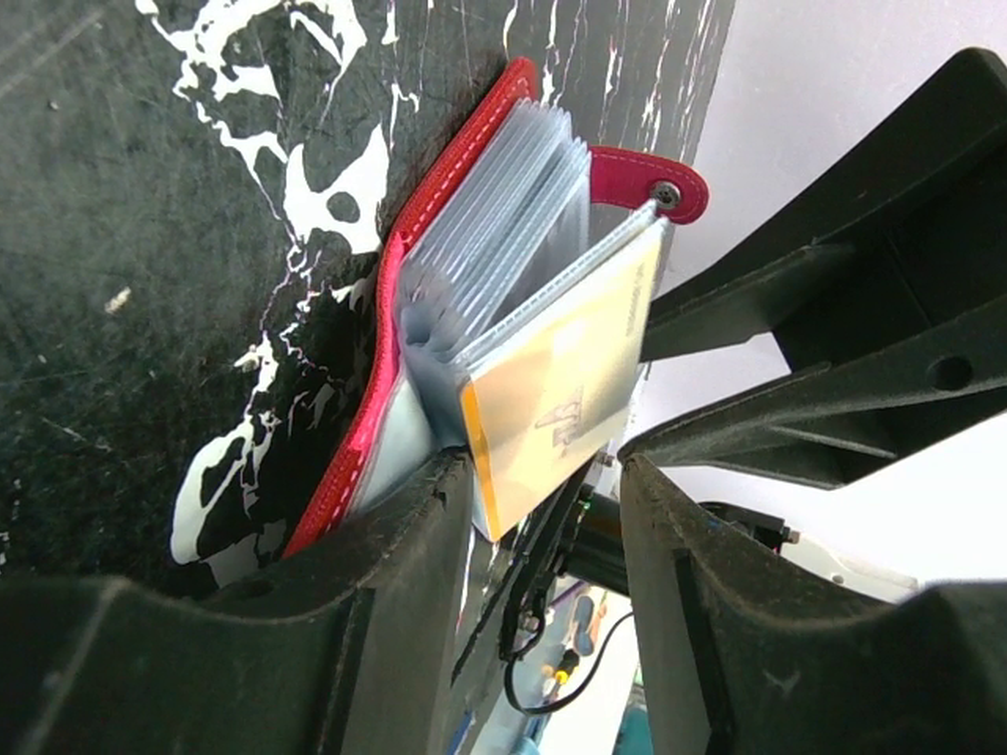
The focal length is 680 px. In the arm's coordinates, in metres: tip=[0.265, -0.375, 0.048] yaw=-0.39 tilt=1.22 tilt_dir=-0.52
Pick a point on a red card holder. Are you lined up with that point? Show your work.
Red card holder: at (633, 176)
Going straight down, the gripper lands at: (510, 453)
Gap right in the image ≈ 0.076 m
Gap up in the image ≈ 0.018 m
Image right, in the arm's axes = (cos(yaw), sin(yaw)) = (cos(-0.39), sin(-0.39)) = (0.925, -0.380)
Image up, in the arm's axes = (-sin(yaw), cos(yaw)) = (0.380, 0.925)
Move = gap right × image right + gap up × image up = 0.076 × (0.925, -0.380) + 0.018 × (0.380, 0.925) = (0.077, -0.012) m
New position = tip + move = (0.265, -0.375) + (0.077, -0.012) = (0.342, -0.387) m
Length of the move = √(0.077² + (-0.012)²) = 0.078 m
Lined up (within 0.02 m)? 0.078 ≥ 0.02, so no
